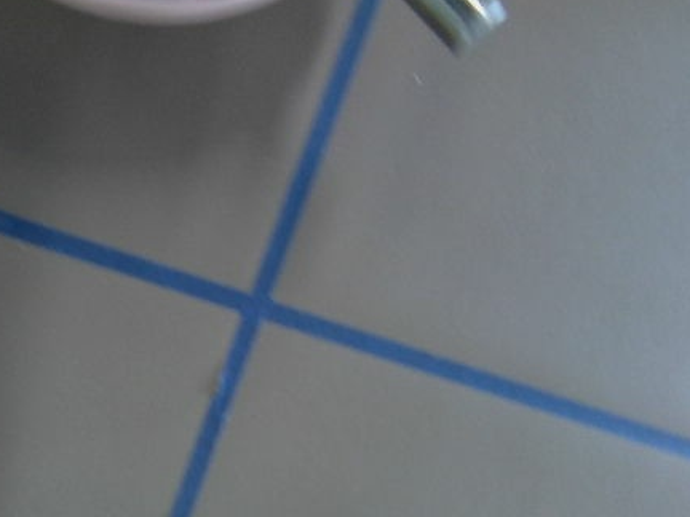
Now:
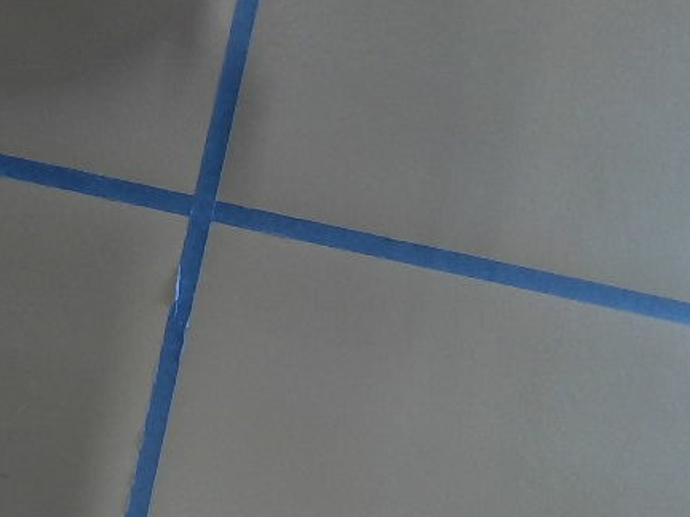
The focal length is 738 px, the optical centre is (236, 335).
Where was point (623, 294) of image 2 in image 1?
[623, 423]
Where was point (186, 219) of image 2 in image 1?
[238, 315]
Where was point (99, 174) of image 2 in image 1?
[159, 262]
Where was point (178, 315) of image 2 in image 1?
[217, 405]
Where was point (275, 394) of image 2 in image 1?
[302, 488]
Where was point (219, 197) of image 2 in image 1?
[272, 297]
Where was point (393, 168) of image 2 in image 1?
[439, 287]
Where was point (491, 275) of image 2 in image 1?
[512, 395]
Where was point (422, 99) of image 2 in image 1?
[475, 225]
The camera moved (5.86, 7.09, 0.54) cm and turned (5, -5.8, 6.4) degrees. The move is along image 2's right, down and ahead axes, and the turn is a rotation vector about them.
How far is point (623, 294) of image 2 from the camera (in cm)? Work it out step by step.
In image 1: (623, 423)
Lens distortion: small
Without the rotation = (623, 423) rotated by (-5, 5.8, -6.4) degrees = (741, 445)
Disparity in y = 445 - 294 = 151 px
Pixels from centre = 445 - 335 = 110 px
Depth = (focal length * move down - pixels from centre * move ahead) / disparity = (738 * 7.09 - 110 * 0.54) / 151 = (5232.42 - 59.4) / 151 = 5173.02 / 151 = 34.3 cm
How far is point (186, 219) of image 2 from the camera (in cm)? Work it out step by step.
In image 1: (238, 315)
Lens distortion: small
Without the rotation = (238, 315) rotated by (-5, 5.8, -6.4) degrees = (314, 375)
Disparity in y = 375 - 219 = 156 px
Pixels from centre = 375 - 335 = 40 px
Depth = (focal length * move down - pixels from centre * move ahead) / disparity = (738 * 7.09 - 40 * 0.54) / 156 = (5232.42 - 21.6) / 156 = 5210.82 / 156 = 33.4 cm
